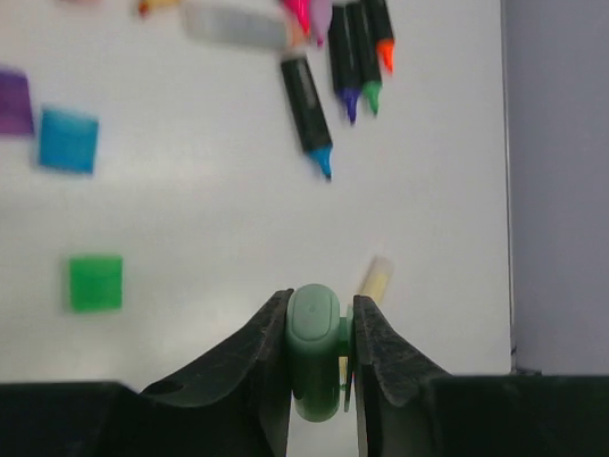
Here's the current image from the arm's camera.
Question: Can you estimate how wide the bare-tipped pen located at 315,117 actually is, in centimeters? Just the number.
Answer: 2

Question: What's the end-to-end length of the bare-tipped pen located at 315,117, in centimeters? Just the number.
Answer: 10

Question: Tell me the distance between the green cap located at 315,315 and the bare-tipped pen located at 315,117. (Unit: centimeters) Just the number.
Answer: 24

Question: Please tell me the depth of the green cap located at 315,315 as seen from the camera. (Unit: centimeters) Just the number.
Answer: 12

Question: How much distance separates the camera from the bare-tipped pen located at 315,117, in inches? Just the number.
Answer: 13

